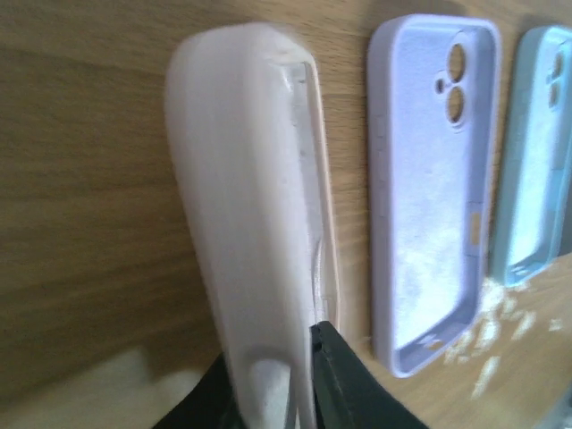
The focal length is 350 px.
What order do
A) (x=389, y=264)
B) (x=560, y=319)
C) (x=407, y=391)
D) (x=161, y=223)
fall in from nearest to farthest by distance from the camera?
(x=161, y=223) < (x=389, y=264) < (x=407, y=391) < (x=560, y=319)

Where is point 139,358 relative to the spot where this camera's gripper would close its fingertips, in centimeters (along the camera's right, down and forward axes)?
(-4.1, 0.5, 0.1)

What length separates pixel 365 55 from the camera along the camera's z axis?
122 mm

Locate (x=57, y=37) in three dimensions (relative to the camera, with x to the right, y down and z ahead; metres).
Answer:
(-0.046, -0.037, 0.071)

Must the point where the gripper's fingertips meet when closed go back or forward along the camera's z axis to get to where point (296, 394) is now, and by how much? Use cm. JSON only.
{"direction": "back", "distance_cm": 2.6}

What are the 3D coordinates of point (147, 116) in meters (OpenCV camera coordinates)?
(-0.033, -0.025, 0.084)

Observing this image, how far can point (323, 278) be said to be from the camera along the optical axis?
10.7cm

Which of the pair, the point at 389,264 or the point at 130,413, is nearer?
the point at 130,413

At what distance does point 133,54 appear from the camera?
8.0cm

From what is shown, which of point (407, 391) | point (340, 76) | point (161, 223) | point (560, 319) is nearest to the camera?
point (161, 223)

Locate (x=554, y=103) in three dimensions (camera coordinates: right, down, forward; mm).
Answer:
(173, -74, 223)

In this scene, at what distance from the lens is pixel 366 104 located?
0.417 ft

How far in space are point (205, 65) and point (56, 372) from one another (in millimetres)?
80

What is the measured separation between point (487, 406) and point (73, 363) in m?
0.312

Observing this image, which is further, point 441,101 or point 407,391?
point 407,391

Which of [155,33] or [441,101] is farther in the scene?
[441,101]

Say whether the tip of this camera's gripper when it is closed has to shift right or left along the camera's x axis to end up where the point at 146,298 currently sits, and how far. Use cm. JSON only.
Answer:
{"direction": "left", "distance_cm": 3.8}

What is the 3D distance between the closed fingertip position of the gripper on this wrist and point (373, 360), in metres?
0.087

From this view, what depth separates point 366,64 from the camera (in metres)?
0.123

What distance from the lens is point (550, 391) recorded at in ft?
1.305

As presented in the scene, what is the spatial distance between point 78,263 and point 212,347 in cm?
4.8

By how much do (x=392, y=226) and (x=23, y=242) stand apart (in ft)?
0.375

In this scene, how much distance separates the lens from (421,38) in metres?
0.130

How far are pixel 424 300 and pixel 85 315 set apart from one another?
0.148 metres

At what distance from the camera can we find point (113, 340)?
9.1 centimetres

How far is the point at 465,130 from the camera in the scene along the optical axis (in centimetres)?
16.3

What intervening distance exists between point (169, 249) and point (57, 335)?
0.106 ft
